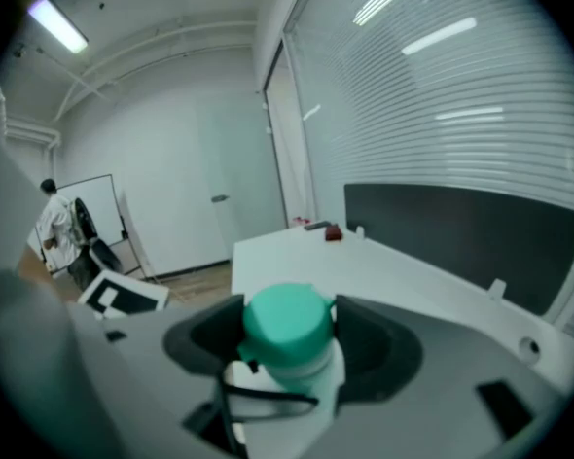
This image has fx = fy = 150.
The camera's distance to the spot at 275,228 comes out to 208.6 cm.
Between the spot at 275,228 and the spot at 303,109, the distance is 151.3 cm.
The vector from the spot at 399,181 to the spot at 330,133 has a length of 47.1 cm.
The 3D distance between the spot at 158,166 and the spot at 300,263 comes to 241.8 cm.
